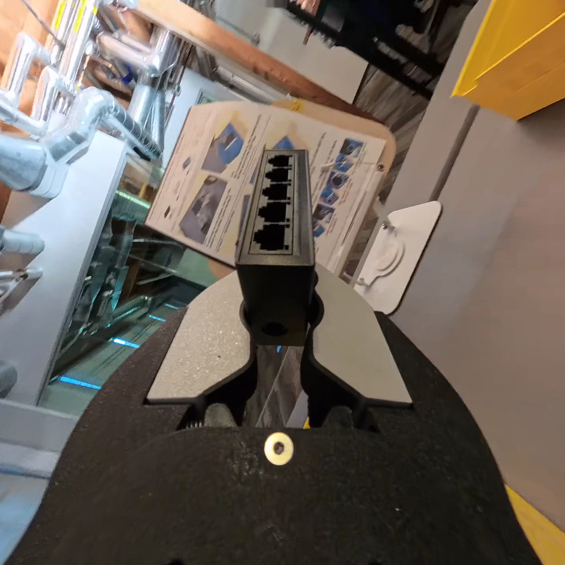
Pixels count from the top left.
[request] Compute the depth of point x=236, y=64 in camera coordinates. Report lengths in metres.
[reply] 2.49m
[request] What's the straight distance from point x=76, y=247 over to point x=330, y=278? Report lengths in metres.
[reply] 3.11m
[request] depth of point x=492, y=505
Report lengths in metres.
[reply] 0.05m
